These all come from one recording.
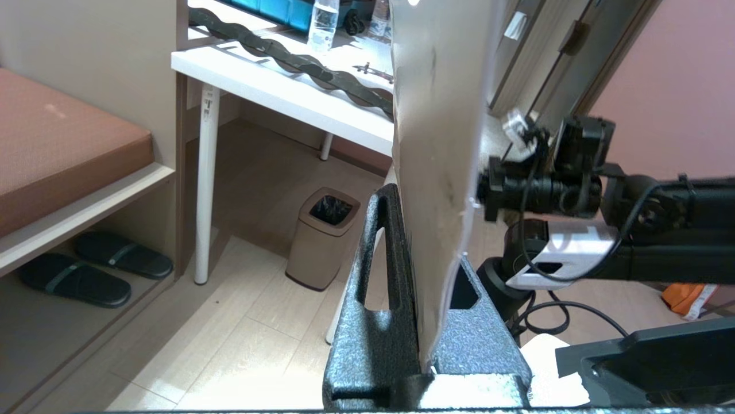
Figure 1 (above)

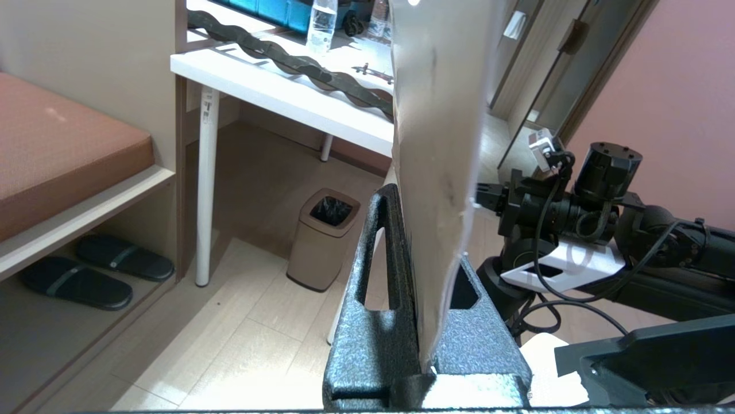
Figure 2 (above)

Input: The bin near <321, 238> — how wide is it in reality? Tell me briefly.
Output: Somewhere near 17.3 cm.
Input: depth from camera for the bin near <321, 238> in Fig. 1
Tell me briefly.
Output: 117.8 cm or so.
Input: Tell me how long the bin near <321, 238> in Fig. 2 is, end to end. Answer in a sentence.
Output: My estimate is 35.4 cm.
